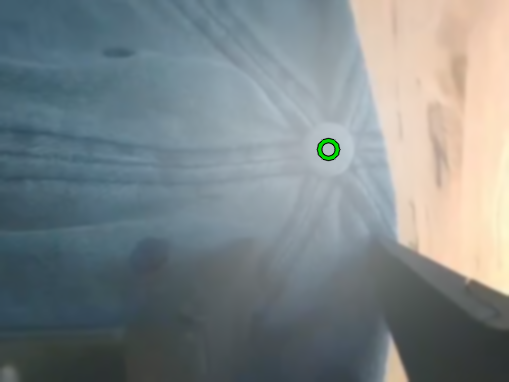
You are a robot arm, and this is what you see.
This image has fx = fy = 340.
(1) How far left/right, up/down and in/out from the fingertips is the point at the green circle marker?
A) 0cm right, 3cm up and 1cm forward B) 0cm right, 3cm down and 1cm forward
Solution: A
